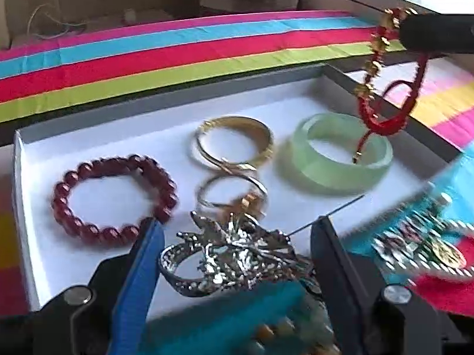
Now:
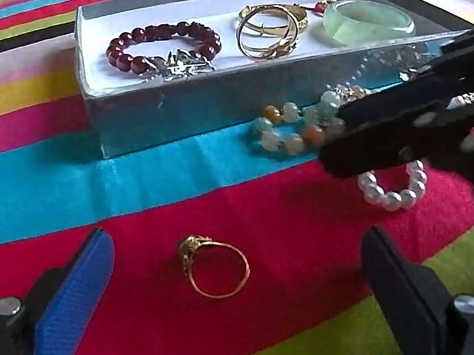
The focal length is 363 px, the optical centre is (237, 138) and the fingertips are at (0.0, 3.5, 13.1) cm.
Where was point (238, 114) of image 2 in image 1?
[203, 323]
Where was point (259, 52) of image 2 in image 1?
[220, 209]
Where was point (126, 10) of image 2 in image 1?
[71, 130]
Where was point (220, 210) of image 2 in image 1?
out of view
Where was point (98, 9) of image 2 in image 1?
[40, 127]
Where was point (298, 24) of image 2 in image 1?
[263, 154]
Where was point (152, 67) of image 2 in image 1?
[102, 239]
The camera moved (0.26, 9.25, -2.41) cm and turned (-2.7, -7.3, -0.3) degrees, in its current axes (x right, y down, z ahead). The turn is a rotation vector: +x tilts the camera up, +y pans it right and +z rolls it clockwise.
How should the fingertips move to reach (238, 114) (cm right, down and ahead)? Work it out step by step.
Match in image 1: (203, 323)
Lens distortion: too large to triangulate
Depth ≈ 18.5 cm
Right of the camera = (x - centre x) × depth / focal length = (238 - 237) × 18.5 / 363 = 0.1 cm
Down from the camera = (y - centre y) × depth / focal length = (114 - 138) × 18.5 / 363 = -1.2 cm
Offset = (right, down, depth) - fingertips = (0.1, -1.2, 18.5) - (0.0, 3.5, 13.1) = (0.1, -4.7, 5.4) cm
Would closing now pinch that exact spot? no
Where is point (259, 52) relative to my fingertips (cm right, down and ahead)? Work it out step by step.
Match in image 1: (220, 209)
Lens distortion: small
With the camera's turn undone = (220, 209) rotated by (2.7, 7.3, 0.3) degrees = (266, 192)
Disparity in y = 192 - 52 = 140 px
Pixels from centre = 192 - 138 = 54 px
Depth = (focal length × move down - pixels from centre × move ahead) / disparity = (363 × 9.25 - 54 × (-2.41)) / 140 = (3357.75 - (-130.14)) / 140 = 3487.89 / 140 = 24.9 cm
Right of the camera = (x - centre x) × depth / focal length = (259 - 237) × 24.9 / 363 = 1.5 cm
Down from the camera = (y - centre y) × depth / focal length = (52 - 138) × 24.9 / 363 = -5.9 cm
Offset = (right, down, depth) - fingertips = (1.5, -5.9, 24.9) - (0.0, 3.5, 13.1) = (1.5, -9.4, 11.8) cm
Would closing now pinch that exact spot? no
